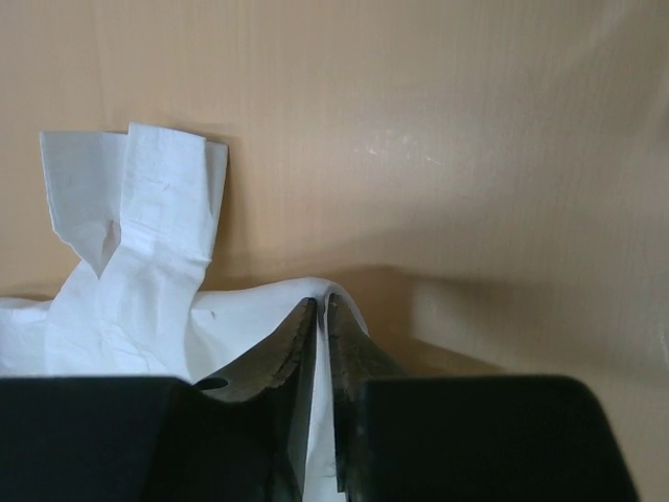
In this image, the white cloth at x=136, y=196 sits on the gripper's left.
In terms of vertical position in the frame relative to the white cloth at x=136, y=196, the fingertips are further down.
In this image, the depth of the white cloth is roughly 22.0 cm.
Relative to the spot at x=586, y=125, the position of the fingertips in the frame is lower.
